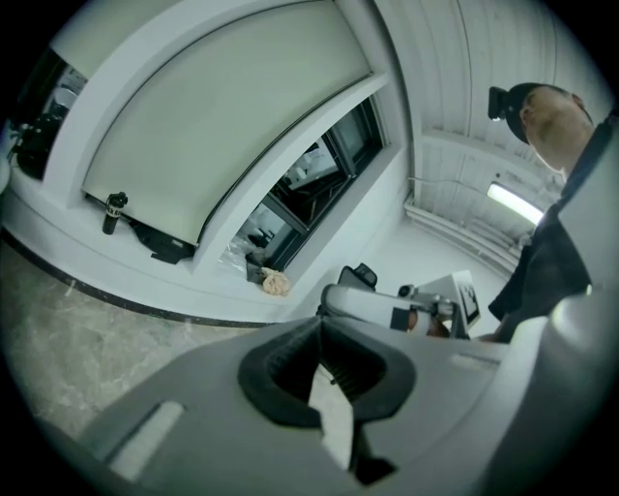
What's the distance to point 393,161 from the camera position? Give it in cm. No need to be exact. 130 cm
Is it point 325,203 or point 428,201 that's farther from the camera? point 428,201
Tell which is farther away: point 383,137 or point 391,231. point 391,231
Taking depth into account, what's the distance between point 325,203 and point 277,319? Give it in cm. No need to be exact. 125 cm
